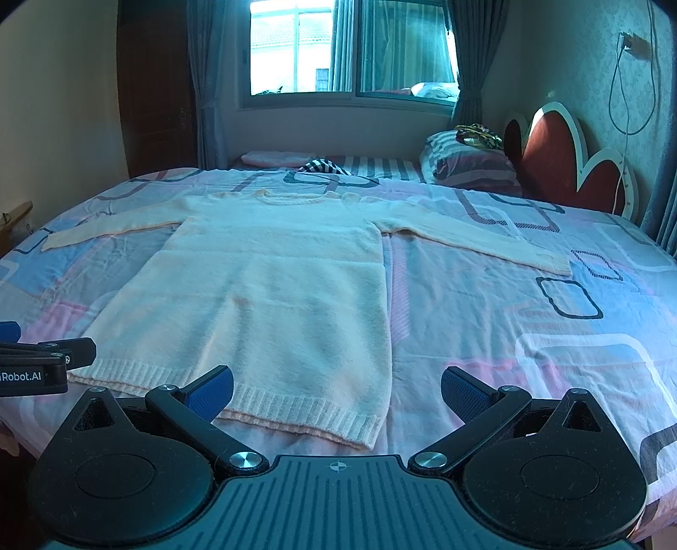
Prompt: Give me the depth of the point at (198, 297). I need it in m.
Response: 0.378 meters

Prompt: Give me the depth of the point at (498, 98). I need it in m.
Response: 1.762 meters

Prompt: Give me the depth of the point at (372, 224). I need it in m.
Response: 0.571 meters

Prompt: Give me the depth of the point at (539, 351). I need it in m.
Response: 0.322 meters

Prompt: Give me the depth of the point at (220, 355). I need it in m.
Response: 0.303 meters

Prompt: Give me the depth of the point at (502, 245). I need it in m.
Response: 0.536 meters

